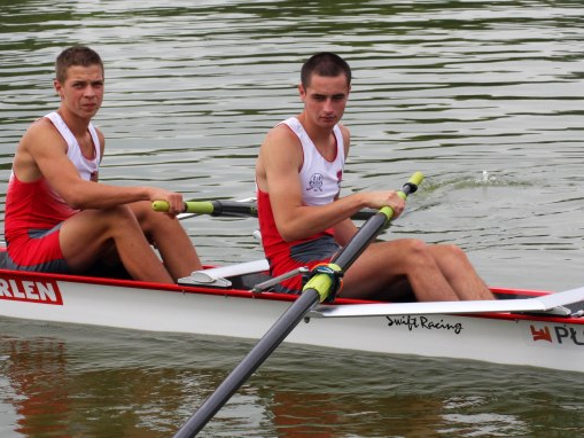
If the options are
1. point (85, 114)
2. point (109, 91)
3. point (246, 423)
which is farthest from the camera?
point (109, 91)

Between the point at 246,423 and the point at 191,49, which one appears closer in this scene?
the point at 246,423

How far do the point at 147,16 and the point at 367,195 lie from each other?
3751 centimetres

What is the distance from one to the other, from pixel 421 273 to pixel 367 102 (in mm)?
18748

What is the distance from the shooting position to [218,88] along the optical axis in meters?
38.9

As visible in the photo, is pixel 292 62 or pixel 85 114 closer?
pixel 85 114

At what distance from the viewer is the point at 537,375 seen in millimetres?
17422

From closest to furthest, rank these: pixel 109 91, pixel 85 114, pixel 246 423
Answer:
pixel 246 423 < pixel 85 114 < pixel 109 91

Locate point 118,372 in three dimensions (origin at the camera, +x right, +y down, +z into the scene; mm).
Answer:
(-1142, 1010, 18453)

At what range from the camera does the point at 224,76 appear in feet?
134

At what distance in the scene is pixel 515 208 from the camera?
26390 millimetres

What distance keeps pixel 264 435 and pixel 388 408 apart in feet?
3.45

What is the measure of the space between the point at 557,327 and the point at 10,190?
483 cm

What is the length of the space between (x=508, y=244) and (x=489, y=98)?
40.8ft

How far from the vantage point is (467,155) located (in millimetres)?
30703

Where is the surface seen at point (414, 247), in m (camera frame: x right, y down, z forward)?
(0.77, 0.18, 17.56)

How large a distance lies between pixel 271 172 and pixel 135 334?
8.13 feet

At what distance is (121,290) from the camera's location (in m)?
19.6

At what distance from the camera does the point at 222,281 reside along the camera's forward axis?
19047 mm

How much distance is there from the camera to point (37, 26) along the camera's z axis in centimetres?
5250

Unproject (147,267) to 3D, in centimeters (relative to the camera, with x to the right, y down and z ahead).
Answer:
(-100, 34, 1939)

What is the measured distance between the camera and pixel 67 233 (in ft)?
63.8

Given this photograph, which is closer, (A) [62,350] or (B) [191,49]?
(A) [62,350]
